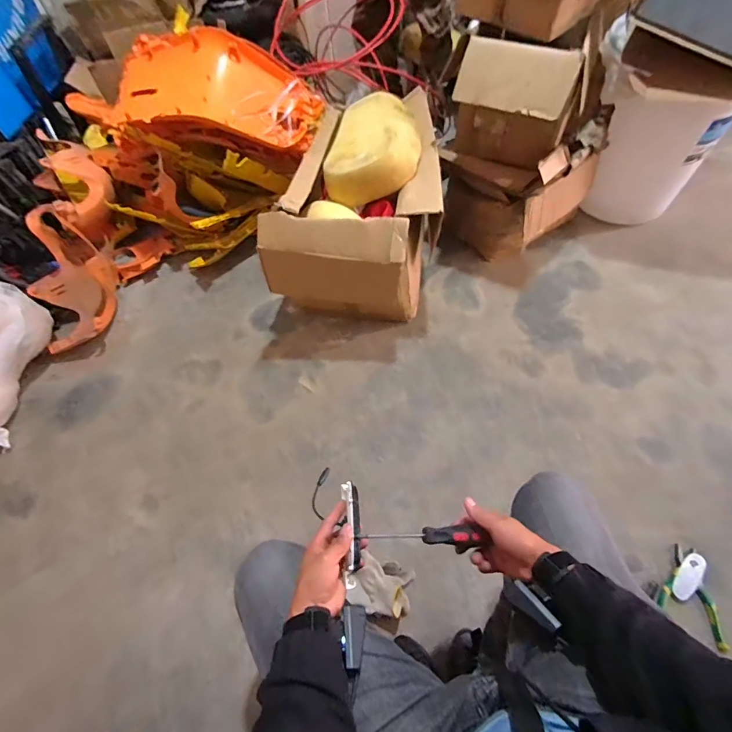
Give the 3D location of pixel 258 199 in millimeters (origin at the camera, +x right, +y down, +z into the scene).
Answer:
(-425, -657, 1563)

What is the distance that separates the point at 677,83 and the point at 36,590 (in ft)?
7.166

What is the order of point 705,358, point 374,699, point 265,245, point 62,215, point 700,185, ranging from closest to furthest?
point 374,699, point 265,245, point 705,358, point 62,215, point 700,185

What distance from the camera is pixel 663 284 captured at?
1327 mm

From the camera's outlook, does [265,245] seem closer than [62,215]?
Yes

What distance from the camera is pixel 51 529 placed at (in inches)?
40.43

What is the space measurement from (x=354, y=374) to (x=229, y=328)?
0.479 m

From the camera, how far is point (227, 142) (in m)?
1.380

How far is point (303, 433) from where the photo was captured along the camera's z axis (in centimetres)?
113.6

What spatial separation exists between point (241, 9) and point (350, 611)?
7.362 ft

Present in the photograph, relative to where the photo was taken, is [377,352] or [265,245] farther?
[377,352]

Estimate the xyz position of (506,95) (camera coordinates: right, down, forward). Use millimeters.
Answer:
(358, -692, 1012)

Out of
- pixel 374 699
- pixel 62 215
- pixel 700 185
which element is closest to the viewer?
pixel 374 699

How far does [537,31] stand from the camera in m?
1.017

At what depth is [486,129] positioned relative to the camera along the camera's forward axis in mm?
1163

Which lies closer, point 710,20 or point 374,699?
point 374,699

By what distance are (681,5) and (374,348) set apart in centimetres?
124.7

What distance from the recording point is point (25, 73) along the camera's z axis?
4.758 ft

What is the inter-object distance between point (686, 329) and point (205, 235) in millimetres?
1693

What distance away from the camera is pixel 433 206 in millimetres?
1018

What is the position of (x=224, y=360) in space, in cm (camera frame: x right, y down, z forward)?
(-46.8, -1.8, 131.2)

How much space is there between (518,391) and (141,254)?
1.514 m

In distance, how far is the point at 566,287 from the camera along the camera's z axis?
1373 millimetres
